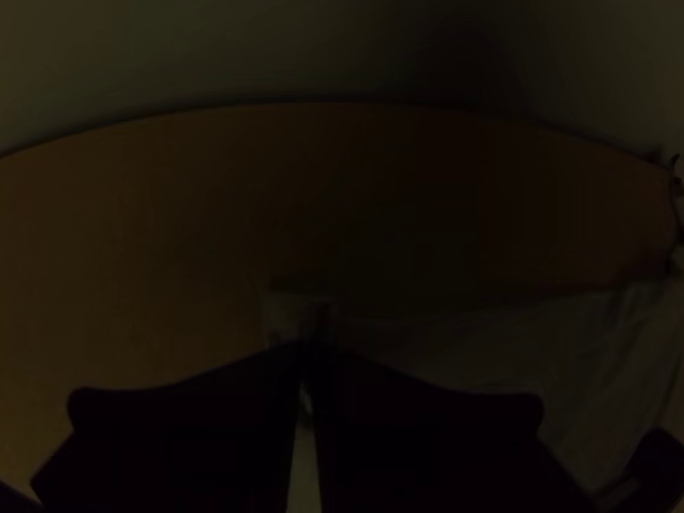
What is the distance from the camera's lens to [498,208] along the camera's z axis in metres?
0.15

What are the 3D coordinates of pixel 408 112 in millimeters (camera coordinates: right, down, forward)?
(36, -75, 157)

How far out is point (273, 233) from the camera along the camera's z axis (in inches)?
5.05

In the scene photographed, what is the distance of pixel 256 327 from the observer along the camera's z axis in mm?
117

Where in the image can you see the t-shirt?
[294, 314]

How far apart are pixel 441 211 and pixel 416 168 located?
23 mm

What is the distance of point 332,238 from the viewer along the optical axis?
13.1cm

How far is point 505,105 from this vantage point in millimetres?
180

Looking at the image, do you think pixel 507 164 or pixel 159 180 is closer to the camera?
pixel 159 180

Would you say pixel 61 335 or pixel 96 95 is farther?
pixel 96 95

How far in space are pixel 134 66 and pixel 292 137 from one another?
0.10 metres

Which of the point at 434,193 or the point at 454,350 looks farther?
the point at 434,193

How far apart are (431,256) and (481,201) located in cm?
4.1

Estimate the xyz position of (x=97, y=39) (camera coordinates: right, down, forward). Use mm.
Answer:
(-115, -109, 99)

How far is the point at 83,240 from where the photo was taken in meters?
0.12

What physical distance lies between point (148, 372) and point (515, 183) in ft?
0.63

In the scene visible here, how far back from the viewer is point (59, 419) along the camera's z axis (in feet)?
0.30

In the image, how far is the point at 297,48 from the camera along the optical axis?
14.4cm
